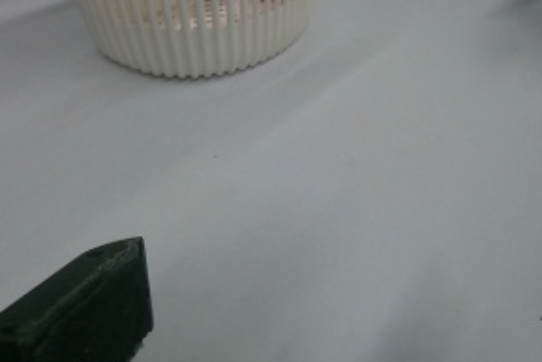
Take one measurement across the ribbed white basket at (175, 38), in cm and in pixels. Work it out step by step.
Real size: about 11.8 cm
Edges: (94, 38), (297, 38)
Size in the image = 297 - 94 = 203 px
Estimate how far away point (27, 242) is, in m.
0.16
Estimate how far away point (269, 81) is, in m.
0.24
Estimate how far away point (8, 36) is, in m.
0.25
